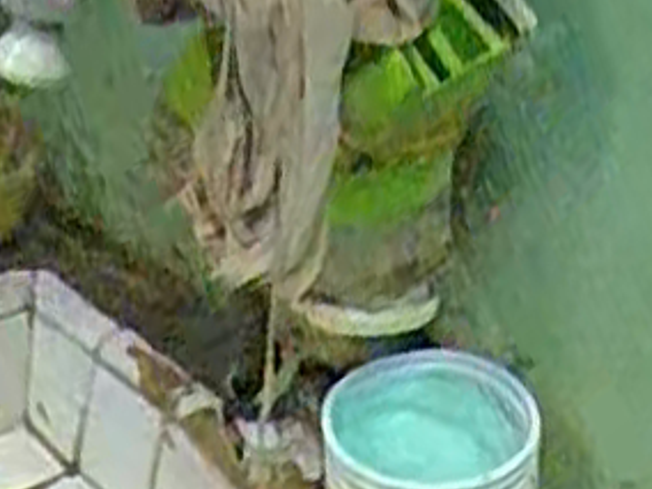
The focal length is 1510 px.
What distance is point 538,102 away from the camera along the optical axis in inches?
29.04

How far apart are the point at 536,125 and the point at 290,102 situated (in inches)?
6.32

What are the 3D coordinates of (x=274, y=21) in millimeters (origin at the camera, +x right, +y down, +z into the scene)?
(-21, -92, 624)

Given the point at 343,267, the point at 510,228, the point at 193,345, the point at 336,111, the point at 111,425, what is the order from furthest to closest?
the point at 111,425 > the point at 193,345 > the point at 510,228 > the point at 343,267 > the point at 336,111

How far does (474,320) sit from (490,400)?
0.044 meters

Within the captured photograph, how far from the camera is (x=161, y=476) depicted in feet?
3.219

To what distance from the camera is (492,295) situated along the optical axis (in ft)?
2.626

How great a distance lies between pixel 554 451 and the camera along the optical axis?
0.818 meters

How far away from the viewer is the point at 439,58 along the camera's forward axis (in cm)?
65.6

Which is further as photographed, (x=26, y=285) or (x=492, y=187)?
(x=26, y=285)

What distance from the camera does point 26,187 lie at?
989 millimetres

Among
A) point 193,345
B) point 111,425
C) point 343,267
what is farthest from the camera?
point 111,425

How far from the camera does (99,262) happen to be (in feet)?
3.372

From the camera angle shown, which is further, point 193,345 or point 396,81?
point 193,345

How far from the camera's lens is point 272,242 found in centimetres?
68.6

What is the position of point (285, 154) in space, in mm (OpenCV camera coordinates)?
(-17, -38, 640)

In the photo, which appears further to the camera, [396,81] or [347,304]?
[347,304]

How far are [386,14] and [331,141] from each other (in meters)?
0.058

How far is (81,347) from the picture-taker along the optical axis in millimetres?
1049

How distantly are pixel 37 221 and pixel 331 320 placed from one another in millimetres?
346

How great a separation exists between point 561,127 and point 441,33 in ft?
0.382

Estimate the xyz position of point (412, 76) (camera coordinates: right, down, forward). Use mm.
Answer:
(37, -72, 651)

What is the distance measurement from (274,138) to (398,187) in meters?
0.081
